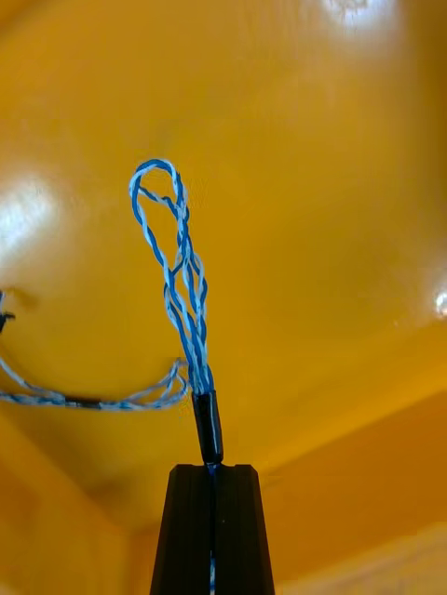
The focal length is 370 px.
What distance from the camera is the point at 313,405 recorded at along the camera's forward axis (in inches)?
8.65

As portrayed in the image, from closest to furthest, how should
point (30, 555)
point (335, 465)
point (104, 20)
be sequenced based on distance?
point (104, 20) → point (30, 555) → point (335, 465)

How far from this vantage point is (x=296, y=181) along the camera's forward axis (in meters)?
0.17

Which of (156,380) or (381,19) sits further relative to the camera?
(156,380)

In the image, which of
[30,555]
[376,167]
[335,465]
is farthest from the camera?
[335,465]

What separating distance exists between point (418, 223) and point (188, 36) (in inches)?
5.28

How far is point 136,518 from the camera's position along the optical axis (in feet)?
0.83

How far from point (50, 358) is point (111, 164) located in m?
0.11

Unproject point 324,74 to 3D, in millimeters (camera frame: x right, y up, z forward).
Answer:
(46, 94, 153)

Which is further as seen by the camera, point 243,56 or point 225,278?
point 225,278

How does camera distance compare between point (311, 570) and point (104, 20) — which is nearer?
point (104, 20)

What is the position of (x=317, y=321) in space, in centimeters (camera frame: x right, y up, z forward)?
(5.4, -1.3, 19.7)

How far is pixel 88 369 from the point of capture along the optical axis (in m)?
0.20

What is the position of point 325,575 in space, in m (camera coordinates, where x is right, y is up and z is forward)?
(0.055, -0.140, 0.182)

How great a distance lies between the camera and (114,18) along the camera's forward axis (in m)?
0.14

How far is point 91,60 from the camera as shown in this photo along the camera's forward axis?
14.7cm

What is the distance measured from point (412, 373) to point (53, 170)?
0.22 meters

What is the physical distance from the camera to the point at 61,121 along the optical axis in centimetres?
15.6

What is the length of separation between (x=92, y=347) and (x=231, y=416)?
3.58 inches

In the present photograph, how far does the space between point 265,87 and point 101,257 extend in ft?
0.35

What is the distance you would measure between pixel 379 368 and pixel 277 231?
103 millimetres

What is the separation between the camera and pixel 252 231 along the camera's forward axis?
177 mm

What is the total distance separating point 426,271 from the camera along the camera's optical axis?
18.9 centimetres
